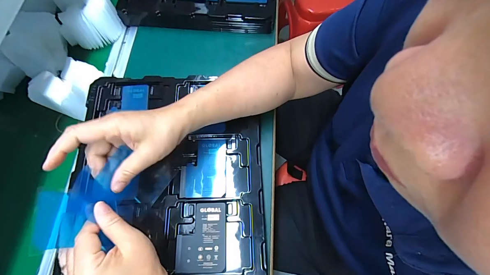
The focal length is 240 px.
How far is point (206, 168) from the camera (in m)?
0.365
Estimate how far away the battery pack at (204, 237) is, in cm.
33.3
